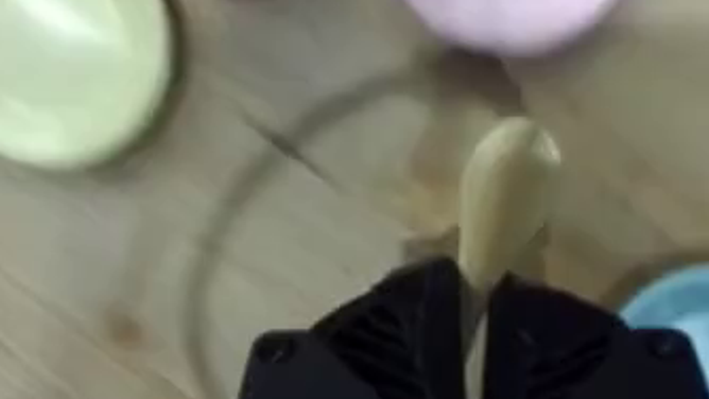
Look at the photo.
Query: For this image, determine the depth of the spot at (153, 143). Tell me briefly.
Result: The spot at (153, 143) is at a depth of 26.5 cm.
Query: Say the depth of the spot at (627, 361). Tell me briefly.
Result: The range from the camera to the spot at (627, 361) is 13.4 cm.
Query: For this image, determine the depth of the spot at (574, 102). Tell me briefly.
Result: The spot at (574, 102) appears at a camera distance of 24.0 cm.
